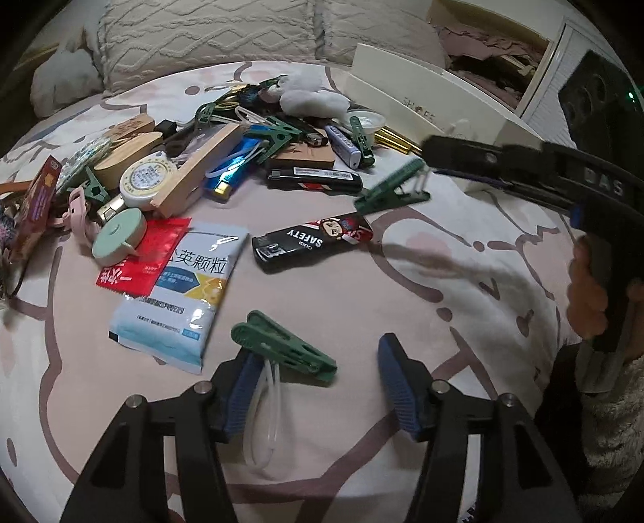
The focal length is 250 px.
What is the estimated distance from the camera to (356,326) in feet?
0.446

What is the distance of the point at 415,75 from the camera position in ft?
0.776

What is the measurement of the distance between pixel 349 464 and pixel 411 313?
95 mm

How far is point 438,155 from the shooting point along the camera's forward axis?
0.105 meters

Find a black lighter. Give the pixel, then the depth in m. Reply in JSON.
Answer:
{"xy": [312, 241], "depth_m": 0.152}

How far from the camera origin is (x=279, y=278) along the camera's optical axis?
14.5 cm

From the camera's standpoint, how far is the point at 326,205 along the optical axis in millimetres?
187

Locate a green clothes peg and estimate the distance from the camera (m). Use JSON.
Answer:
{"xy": [282, 350], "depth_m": 0.104}

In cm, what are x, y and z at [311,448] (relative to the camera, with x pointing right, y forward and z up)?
(-0.4, 9.7, -8.1)

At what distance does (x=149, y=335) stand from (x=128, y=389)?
0.034 meters

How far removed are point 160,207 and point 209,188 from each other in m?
0.044

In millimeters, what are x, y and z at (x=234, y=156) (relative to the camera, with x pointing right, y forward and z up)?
(-69, 178, 98)

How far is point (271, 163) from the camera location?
0.628 ft

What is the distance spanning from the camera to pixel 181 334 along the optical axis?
0.108 meters

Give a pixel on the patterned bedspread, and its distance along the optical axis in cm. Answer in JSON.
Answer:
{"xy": [362, 463], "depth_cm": 9.4}

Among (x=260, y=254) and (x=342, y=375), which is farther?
(x=260, y=254)

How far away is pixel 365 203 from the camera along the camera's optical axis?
5.60 inches

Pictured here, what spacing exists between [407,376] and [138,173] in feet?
0.721

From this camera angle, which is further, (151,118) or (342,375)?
(151,118)

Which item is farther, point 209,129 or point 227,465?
point 209,129
